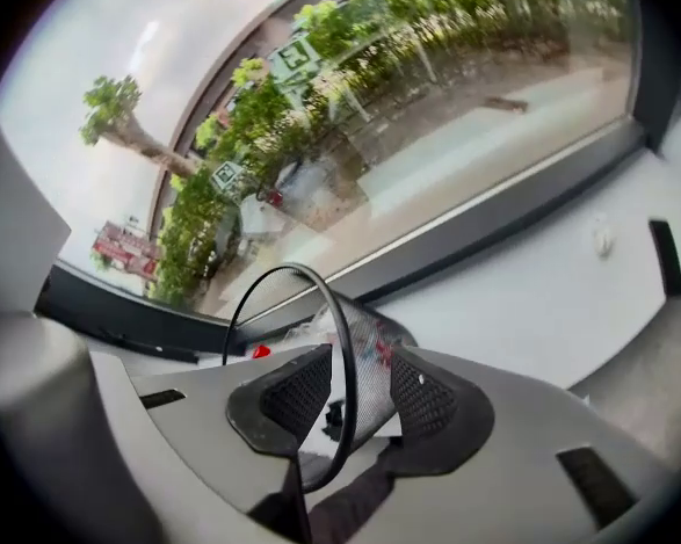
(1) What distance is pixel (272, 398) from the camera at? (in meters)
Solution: 0.063 meters
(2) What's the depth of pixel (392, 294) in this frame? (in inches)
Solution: 13.8 inches
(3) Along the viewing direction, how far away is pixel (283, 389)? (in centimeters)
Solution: 7.1 centimeters
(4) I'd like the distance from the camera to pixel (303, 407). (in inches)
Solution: 3.5 inches
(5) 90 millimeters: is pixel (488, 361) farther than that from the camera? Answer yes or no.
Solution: yes
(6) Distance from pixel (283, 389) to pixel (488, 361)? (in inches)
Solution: 13.2 inches
